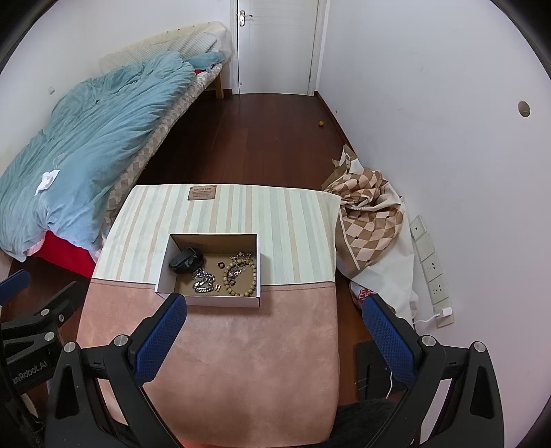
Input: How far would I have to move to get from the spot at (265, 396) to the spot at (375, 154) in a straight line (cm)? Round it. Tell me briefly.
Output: The 3D distance between the spot at (265, 396) and the spot at (375, 154) comes to 118 centimeters.
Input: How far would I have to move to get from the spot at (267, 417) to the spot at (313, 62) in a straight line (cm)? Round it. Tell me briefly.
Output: The 3D distance between the spot at (267, 417) and the spot at (313, 62) comes to 262 centimeters.
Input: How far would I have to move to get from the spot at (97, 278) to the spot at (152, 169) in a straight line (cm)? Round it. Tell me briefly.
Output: The 3D distance between the spot at (97, 278) and the spot at (152, 169) comes to 112 centimeters.
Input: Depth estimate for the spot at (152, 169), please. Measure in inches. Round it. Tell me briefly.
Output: The z-distance from the camera to the spot at (152, 169) is 49 inches.
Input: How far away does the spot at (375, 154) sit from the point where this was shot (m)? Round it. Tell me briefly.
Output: The distance between the lens and the spot at (375, 154) is 1.03 meters.
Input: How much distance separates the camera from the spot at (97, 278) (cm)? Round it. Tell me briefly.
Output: The distance from the camera to the spot at (97, 278) is 38 centimeters.
